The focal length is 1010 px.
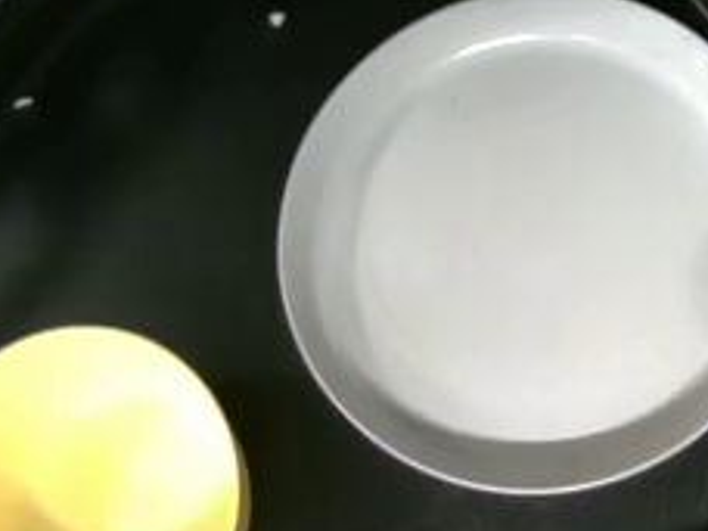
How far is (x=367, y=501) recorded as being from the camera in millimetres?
373

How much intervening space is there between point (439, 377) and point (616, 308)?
0.232 feet

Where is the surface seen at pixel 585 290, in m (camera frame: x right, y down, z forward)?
(0.087, 0.010, 0.372)

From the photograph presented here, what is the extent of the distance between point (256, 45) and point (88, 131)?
7.9 cm

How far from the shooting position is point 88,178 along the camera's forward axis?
437 mm

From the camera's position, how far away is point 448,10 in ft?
1.297

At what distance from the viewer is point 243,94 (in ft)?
1.410

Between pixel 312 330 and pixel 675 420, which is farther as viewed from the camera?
pixel 312 330

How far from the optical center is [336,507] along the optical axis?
14.79 inches

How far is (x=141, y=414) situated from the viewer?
0.394 meters

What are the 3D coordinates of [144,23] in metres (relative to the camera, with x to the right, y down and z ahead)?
(-0.086, -0.100, 0.449)

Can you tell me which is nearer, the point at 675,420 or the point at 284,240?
the point at 675,420

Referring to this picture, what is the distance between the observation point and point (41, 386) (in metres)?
0.381

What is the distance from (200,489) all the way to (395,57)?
181 millimetres

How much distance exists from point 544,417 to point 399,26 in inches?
6.70

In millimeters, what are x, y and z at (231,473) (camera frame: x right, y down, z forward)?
(-44, 78, 375)

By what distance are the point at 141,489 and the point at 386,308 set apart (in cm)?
11.7

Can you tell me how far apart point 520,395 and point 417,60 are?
5.32 inches

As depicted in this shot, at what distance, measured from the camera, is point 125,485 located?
394mm

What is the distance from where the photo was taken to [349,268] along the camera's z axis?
39.3cm
